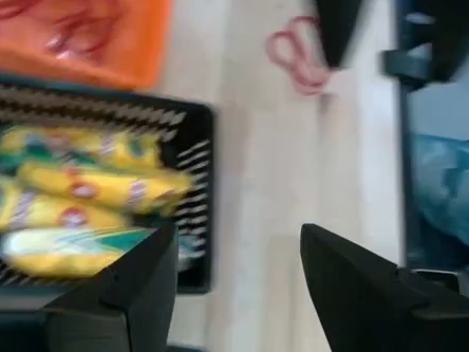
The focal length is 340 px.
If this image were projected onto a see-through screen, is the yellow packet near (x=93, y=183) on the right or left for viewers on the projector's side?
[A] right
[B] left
[B]
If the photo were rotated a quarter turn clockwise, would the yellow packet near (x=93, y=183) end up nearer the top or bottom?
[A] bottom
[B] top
[B]
